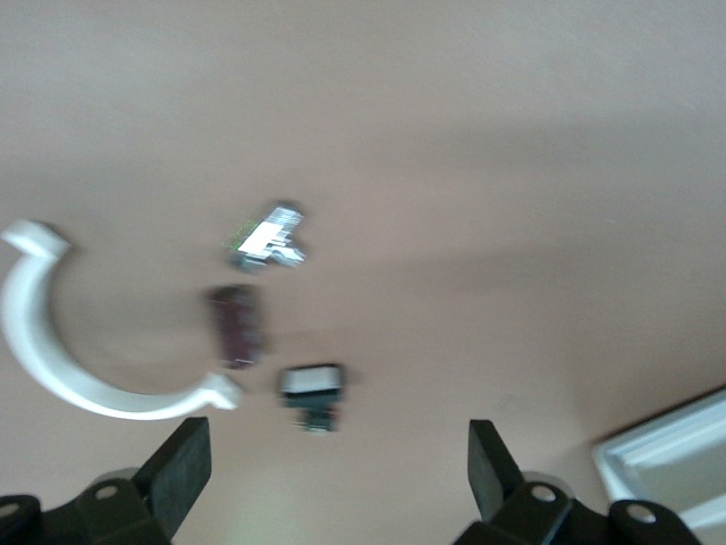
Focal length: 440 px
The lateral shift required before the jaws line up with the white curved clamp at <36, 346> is 243 millimetres left.
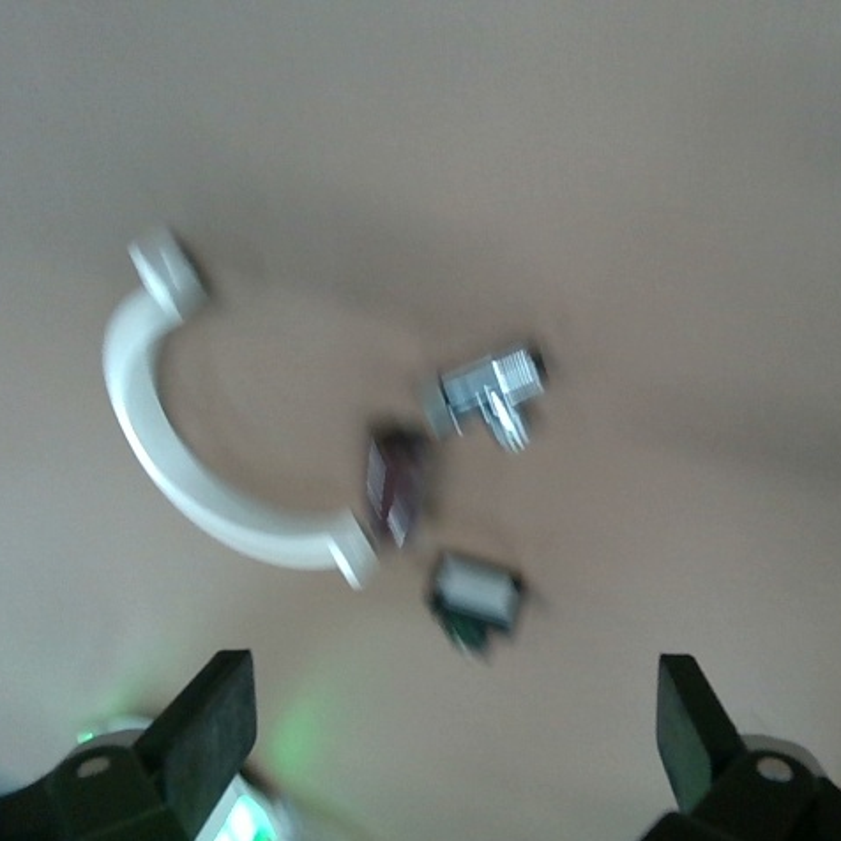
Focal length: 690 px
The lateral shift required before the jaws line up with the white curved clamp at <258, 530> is 129 millimetres left.
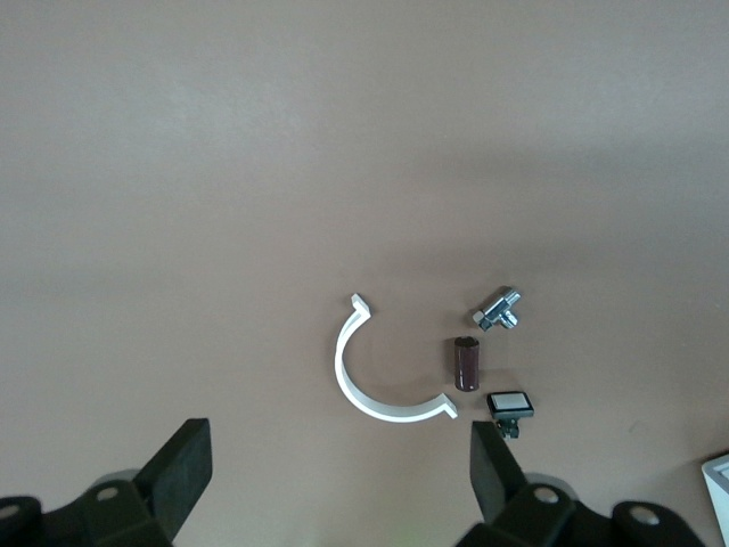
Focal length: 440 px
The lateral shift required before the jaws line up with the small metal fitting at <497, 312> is 160 millimetres right.
